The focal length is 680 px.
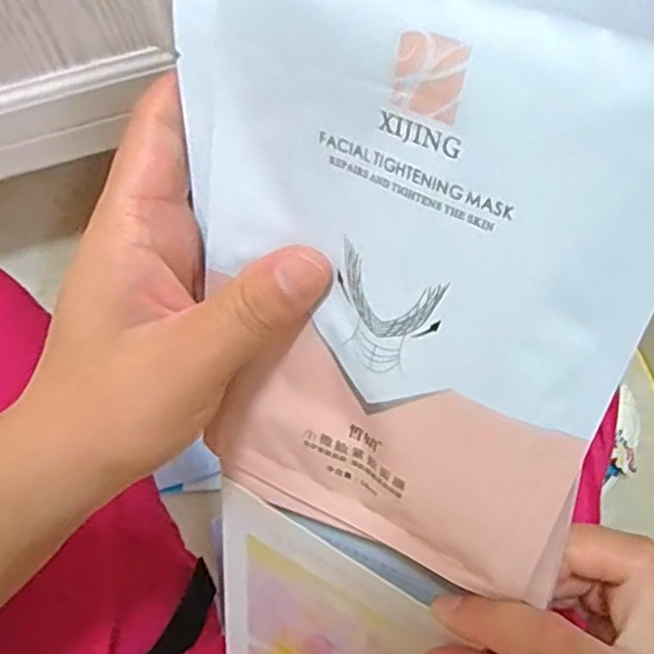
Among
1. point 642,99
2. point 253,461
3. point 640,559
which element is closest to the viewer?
point 642,99

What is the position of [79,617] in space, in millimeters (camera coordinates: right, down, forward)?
(-134, 159, 378)

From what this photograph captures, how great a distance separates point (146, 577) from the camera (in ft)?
1.362

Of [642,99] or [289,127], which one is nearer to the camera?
[642,99]

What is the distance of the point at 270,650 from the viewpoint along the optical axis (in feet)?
1.040

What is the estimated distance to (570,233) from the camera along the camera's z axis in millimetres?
148

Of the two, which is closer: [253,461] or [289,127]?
[289,127]

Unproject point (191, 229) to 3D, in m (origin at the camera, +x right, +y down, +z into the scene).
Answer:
(-0.041, -0.029, 0.217)

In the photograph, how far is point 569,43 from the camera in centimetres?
13.6

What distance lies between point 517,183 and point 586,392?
54mm

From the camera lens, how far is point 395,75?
0.160m

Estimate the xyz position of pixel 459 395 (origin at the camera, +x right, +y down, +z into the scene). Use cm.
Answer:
(3.6, 1.9, 18.0)

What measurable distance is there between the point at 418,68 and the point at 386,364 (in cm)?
7.8

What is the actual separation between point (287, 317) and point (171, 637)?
29.5cm

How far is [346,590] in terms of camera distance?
261 mm

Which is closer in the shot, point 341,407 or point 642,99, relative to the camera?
point 642,99

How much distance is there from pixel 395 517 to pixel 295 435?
0.141 ft

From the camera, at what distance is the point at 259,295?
7.69 inches

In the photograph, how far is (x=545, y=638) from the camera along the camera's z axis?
0.642 ft

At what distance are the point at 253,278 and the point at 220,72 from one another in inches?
2.18

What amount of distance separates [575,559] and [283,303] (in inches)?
4.85

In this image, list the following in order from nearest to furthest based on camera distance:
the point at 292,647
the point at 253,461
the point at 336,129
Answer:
the point at 336,129 < the point at 253,461 < the point at 292,647

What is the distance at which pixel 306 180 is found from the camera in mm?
190
